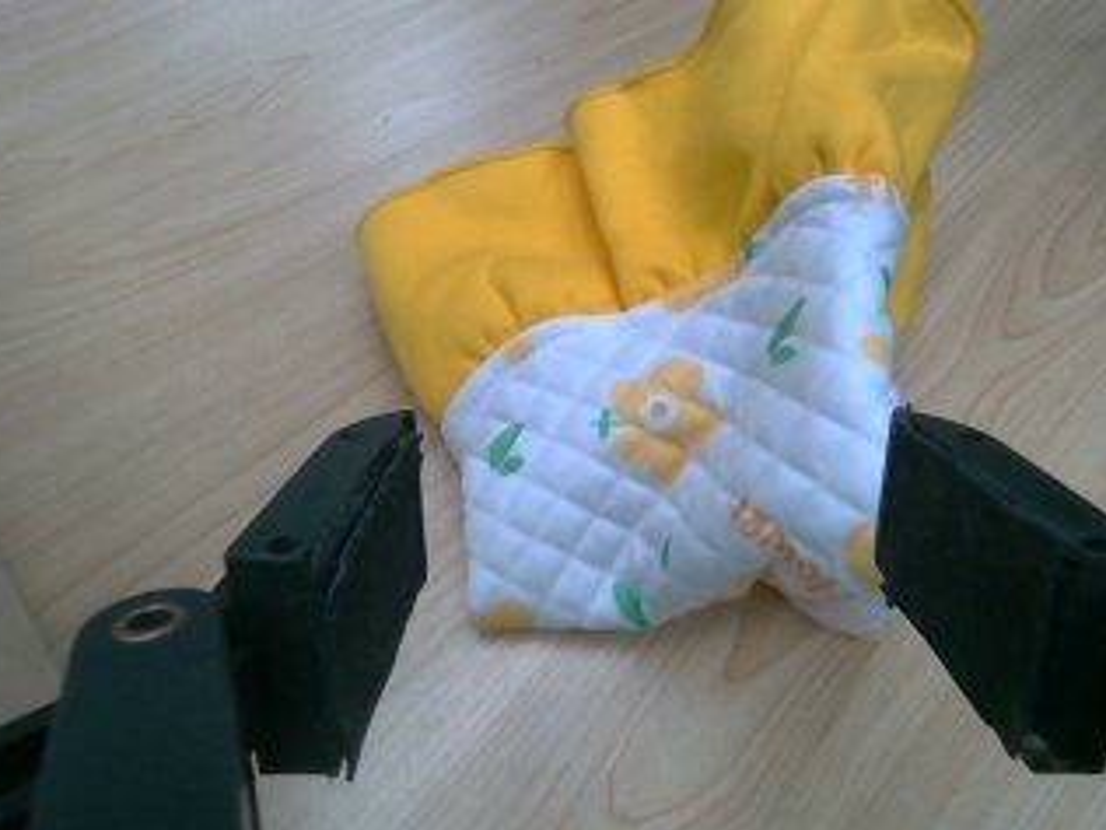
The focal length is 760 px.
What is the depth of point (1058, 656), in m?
0.070
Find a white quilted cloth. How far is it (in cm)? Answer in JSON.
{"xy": [670, 429], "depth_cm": 17.6}
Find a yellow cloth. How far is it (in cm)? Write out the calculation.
Location: (551, 232)
Edge pixels: (366, 249), (937, 140)
Size in the image = √((937 - 366)² + (249 - 140)²) = 581 px
True size ≈ 15.7 cm
Depth = focal length · true size / size in the image = 760 · 15.7 / 581 = 20.5 cm
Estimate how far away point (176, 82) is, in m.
0.298
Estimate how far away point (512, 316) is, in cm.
20.4
